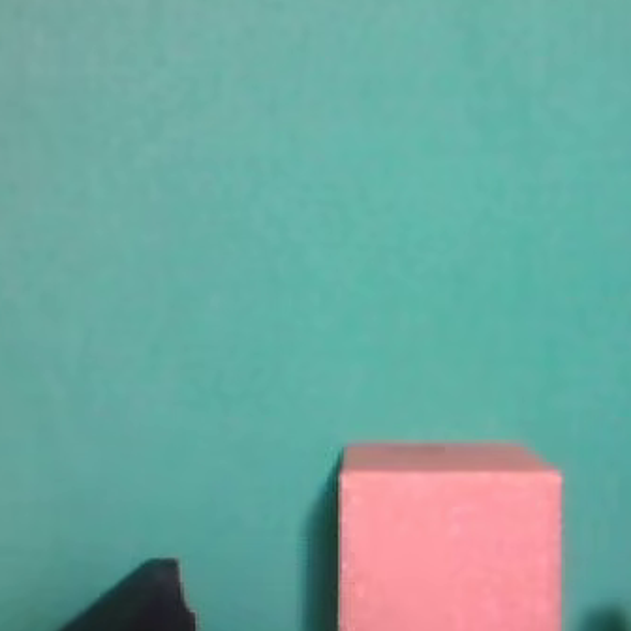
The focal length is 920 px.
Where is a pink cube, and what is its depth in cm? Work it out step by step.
Location: (451, 526)
Endpoints: (340, 571), (560, 571)
Size in the image = 560 - 340 = 220 px
Actual size: about 3.0 cm
Distance from the camera = focal length * actual size / size in the image = 920 * 3.0 / 220 = 12.5 cm
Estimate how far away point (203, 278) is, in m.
0.15
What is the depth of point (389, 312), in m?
0.15
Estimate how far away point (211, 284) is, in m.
0.15
